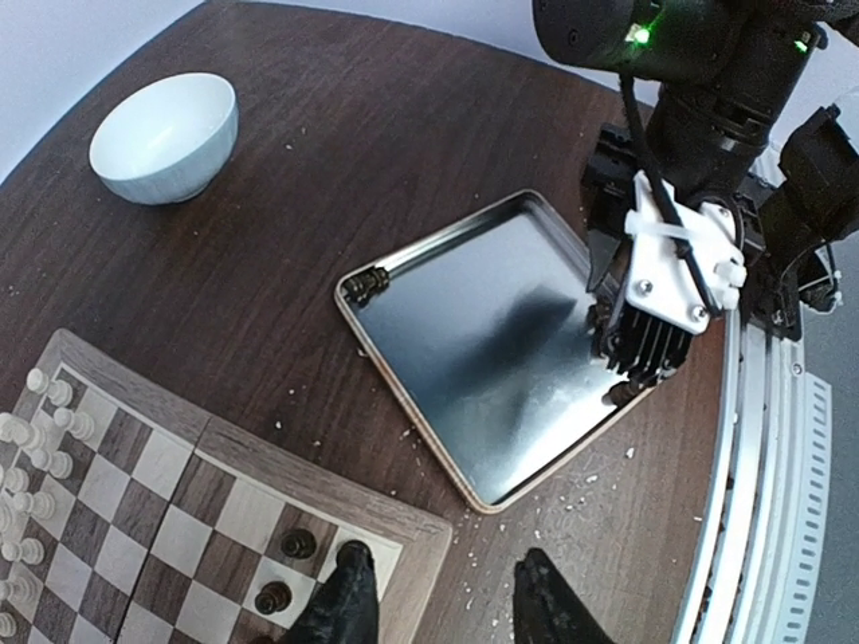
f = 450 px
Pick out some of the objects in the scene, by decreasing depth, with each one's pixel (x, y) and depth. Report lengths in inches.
white bowl: [167, 141]; 11.8 in
silver metal tray: [478, 328]; 11.3 in
white chess piece: [79, 425]; 7.8 in
wooden chessboard: [172, 522]; 7.7 in
black chess piece: [297, 544]; 7.6 in
black chess piece: [274, 597]; 7.0 in

